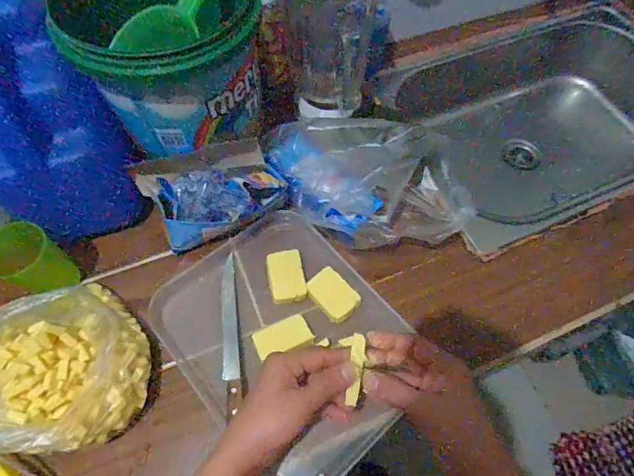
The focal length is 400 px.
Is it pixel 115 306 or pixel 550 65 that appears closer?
pixel 115 306

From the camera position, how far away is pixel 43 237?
53.0 centimetres

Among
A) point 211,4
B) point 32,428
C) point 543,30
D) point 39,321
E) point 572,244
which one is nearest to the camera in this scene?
point 32,428

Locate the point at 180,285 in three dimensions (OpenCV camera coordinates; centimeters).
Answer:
(-17.8, 6.2, 53.9)

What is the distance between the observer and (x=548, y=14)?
82.4 centimetres

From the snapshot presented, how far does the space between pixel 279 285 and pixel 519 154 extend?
616 millimetres

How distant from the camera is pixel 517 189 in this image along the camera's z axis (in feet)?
2.764

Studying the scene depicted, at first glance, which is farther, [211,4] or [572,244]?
[572,244]

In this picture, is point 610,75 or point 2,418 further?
point 610,75

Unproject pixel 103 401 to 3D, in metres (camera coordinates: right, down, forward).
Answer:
(-0.220, 0.170, 0.430)

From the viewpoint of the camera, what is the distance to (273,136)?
0.576 m

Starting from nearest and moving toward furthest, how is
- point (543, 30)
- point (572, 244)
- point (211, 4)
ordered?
point (211, 4) < point (572, 244) < point (543, 30)

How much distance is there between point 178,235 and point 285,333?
186 millimetres

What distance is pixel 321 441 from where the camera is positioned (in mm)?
454

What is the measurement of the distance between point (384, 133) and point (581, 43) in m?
0.621

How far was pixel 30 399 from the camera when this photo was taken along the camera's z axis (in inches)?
16.25

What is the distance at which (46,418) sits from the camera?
0.414 meters

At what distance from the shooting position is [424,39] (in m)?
0.777

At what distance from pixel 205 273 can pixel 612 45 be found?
943 mm

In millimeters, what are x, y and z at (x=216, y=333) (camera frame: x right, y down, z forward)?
(-127, 121, 521)

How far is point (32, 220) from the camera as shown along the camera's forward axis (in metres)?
0.514

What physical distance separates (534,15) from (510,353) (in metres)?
0.726

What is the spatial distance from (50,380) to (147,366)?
0.298ft
